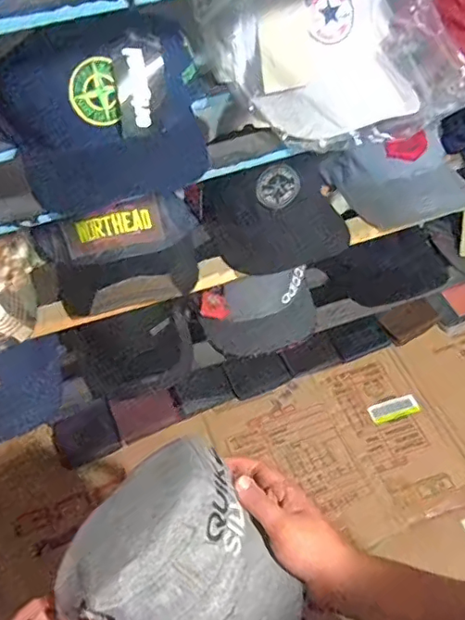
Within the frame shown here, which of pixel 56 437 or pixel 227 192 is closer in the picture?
pixel 227 192

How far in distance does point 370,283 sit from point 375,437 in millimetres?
288

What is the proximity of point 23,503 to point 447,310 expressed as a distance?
87.8 centimetres

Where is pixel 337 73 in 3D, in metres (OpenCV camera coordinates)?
(0.099, -0.223, 0.519)

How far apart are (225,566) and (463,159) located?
64.5cm

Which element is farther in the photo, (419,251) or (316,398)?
(316,398)

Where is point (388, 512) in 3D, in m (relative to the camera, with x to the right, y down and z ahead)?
(0.257, 0.334, 0.890)

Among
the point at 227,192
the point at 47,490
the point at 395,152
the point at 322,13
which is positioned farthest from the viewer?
the point at 47,490

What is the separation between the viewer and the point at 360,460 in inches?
37.30

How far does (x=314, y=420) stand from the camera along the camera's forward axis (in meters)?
0.987

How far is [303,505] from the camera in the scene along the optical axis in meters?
0.517

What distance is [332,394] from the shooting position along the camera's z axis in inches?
39.85

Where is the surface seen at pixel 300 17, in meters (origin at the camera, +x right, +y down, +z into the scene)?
(0.062, -0.268, 0.503)

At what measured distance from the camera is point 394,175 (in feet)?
2.346

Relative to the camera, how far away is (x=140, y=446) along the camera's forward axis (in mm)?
973

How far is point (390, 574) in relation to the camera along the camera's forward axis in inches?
18.20

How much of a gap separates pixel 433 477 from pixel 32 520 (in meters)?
0.688

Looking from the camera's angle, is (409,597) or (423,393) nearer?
(409,597)

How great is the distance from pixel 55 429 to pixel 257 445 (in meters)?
0.369

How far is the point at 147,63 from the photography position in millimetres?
476

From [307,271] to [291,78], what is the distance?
0.396 m

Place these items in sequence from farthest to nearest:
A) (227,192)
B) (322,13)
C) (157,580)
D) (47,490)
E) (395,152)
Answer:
(47,490) > (227,192) > (395,152) > (322,13) > (157,580)

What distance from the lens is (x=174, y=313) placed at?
798 mm
